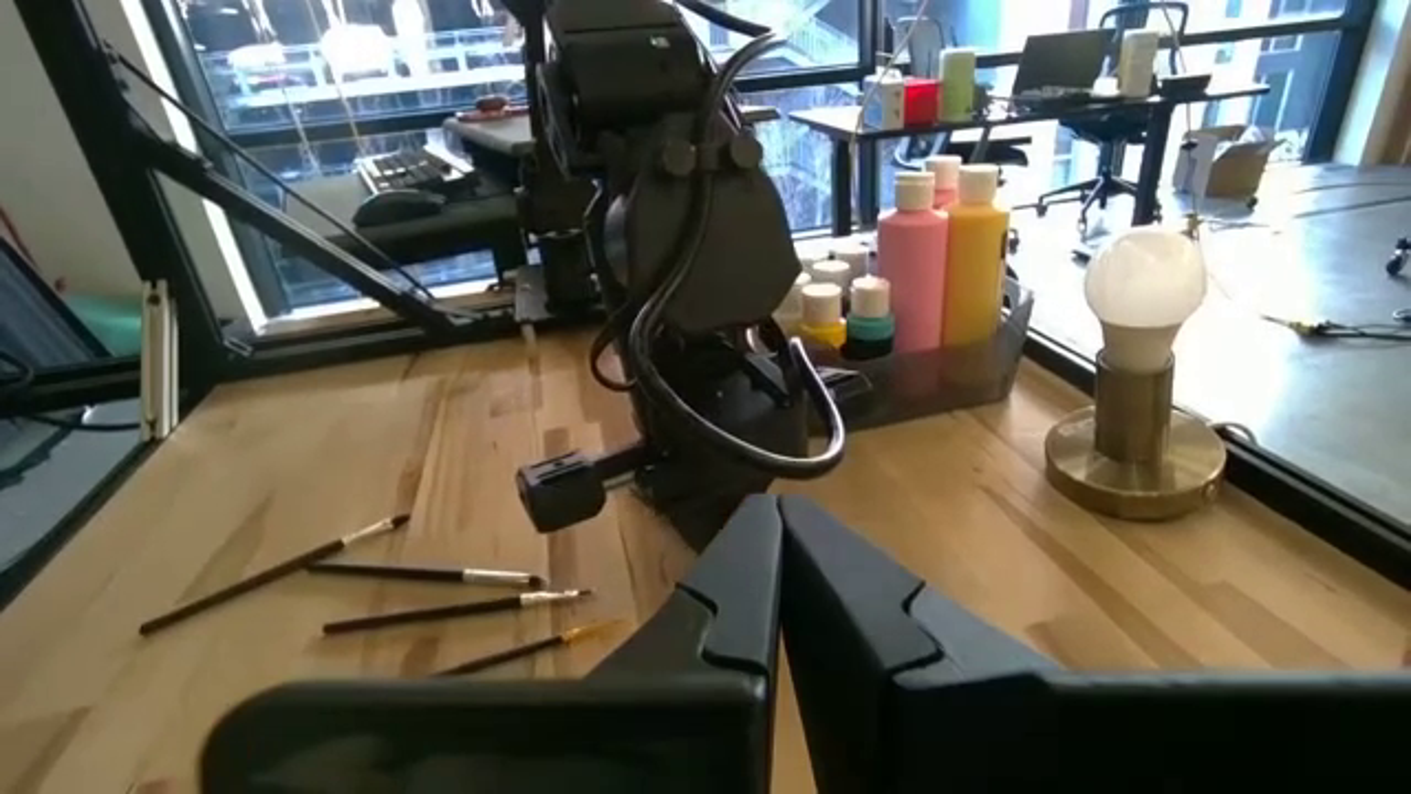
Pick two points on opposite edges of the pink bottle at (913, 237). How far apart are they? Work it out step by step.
Physical size ≈ 12.4 cm
Edges: (913, 173), (913, 349)
Apparent size = 349 − 173 = 176 px
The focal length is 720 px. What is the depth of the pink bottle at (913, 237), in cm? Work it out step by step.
Depth = focal length × physical size ÷ apparent size = 720 × 12.4 ÷ 176 = 50.7 cm
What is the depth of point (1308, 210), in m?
3.625
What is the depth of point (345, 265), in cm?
68.7
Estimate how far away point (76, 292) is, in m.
2.873
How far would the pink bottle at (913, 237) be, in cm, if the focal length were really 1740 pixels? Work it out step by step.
Depth = focal length × physical size ÷ apparent size = 1740 × 12.4 ÷ 176 = 122.6 cm
